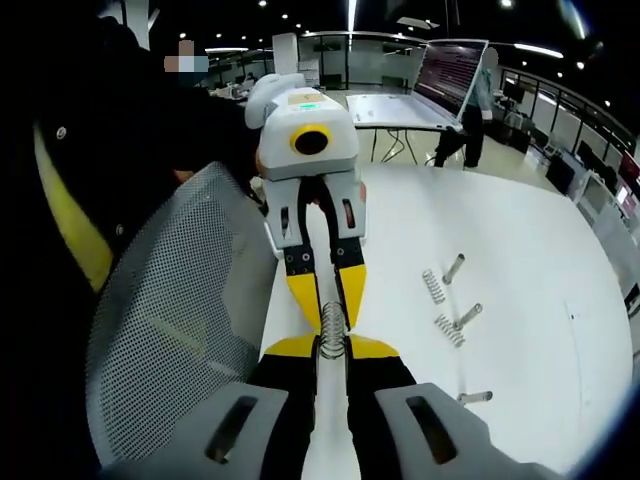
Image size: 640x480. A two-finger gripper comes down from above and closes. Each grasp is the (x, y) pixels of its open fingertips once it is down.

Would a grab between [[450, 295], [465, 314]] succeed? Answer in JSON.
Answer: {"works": false, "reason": "finger_hits_object"}

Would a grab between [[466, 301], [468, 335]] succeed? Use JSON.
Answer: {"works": true}

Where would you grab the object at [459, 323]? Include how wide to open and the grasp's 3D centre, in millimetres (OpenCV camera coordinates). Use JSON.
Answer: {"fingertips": [[460, 308], [474, 327]], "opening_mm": 34, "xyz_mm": [177, 93, 215]}

